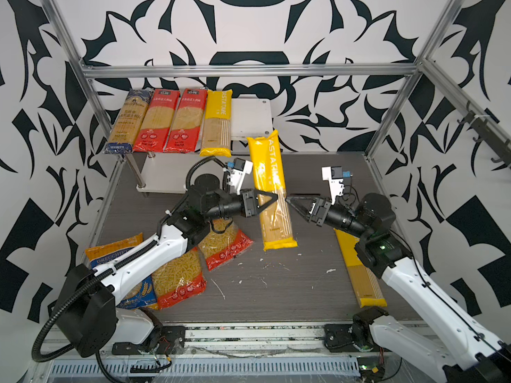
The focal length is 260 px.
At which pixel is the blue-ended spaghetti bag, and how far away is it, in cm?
(126, 124), 80.1 cm
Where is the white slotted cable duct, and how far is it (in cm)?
(330, 365), 72.0 cm
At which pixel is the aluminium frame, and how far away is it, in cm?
(93, 71), 94.6 cm
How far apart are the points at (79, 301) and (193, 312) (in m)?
0.47
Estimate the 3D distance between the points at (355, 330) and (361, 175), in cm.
72.8
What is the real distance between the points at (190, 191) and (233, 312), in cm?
46.2
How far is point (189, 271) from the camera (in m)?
0.85
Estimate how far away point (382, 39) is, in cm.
89.6
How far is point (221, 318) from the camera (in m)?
0.80
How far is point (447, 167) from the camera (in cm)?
83.4
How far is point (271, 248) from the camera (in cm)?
68.2
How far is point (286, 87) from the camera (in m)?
1.05
